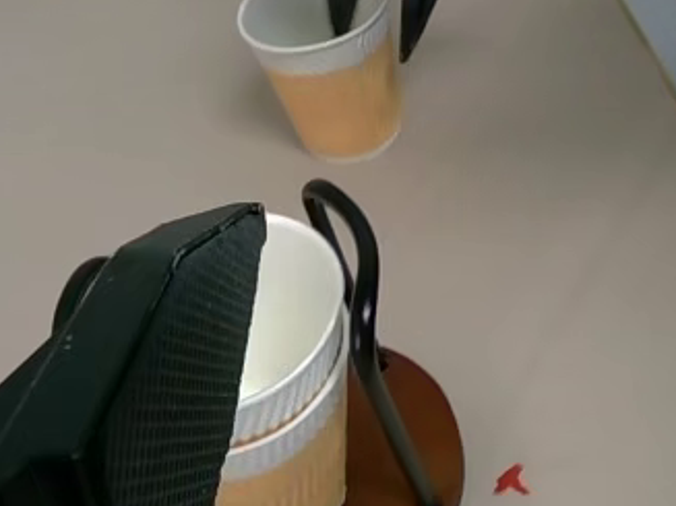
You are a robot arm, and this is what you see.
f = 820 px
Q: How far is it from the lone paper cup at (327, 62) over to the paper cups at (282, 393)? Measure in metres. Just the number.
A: 0.192
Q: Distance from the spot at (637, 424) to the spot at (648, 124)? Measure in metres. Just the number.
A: 0.158
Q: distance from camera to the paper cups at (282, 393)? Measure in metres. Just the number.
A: 0.211
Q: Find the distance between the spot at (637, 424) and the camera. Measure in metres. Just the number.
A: 0.300
